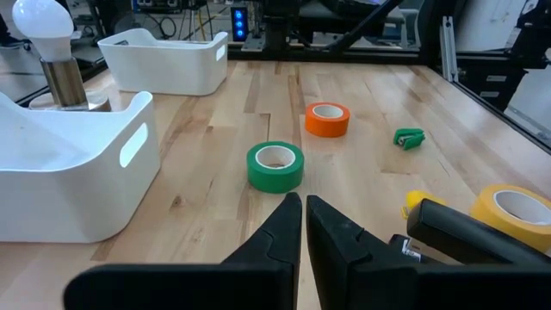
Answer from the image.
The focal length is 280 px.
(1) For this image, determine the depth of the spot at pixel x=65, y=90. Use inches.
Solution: 15.2 in or so.
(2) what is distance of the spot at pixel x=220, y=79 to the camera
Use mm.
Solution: The spot at pixel x=220, y=79 sits about 524 mm away.
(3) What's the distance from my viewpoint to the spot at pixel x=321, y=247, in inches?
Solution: 3.2 in or so.
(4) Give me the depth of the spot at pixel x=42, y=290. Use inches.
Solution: Somewhere near 7.7 in.
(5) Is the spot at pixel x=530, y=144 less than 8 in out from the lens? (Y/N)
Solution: N
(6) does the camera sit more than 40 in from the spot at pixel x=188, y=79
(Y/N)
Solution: N
